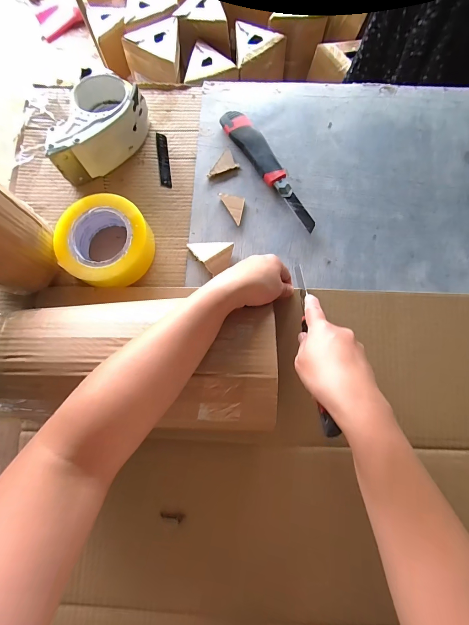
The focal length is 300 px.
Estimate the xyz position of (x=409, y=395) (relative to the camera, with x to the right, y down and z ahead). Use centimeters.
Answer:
(21.8, 10.4, 37.2)

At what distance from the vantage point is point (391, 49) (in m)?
0.70

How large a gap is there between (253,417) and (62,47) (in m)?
1.90

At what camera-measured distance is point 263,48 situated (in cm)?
99.5

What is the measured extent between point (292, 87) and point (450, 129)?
256 mm

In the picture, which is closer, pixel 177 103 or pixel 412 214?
pixel 412 214

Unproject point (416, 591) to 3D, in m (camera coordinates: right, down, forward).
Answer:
(0.119, 0.183, 0.194)

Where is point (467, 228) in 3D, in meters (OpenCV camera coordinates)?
(0.340, -0.122, 0.435)

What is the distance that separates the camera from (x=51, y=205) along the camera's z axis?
0.46 m

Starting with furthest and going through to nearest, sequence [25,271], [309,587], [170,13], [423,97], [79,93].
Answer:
[170,13] → [423,97] → [79,93] → [25,271] → [309,587]

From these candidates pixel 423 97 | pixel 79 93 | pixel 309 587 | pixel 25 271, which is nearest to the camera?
pixel 309 587

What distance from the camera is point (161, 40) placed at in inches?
36.76

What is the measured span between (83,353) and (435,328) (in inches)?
16.39

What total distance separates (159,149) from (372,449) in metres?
0.49

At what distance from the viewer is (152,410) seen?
24.0cm

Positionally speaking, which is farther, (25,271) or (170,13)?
(170,13)

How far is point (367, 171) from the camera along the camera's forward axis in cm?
45.7

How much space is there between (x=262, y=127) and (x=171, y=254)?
9.72 inches

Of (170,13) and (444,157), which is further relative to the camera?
(170,13)

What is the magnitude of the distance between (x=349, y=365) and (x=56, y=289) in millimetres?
403

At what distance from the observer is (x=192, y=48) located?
0.99 m

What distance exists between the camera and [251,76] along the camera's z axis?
1040 millimetres

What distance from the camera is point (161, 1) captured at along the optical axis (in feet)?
3.26
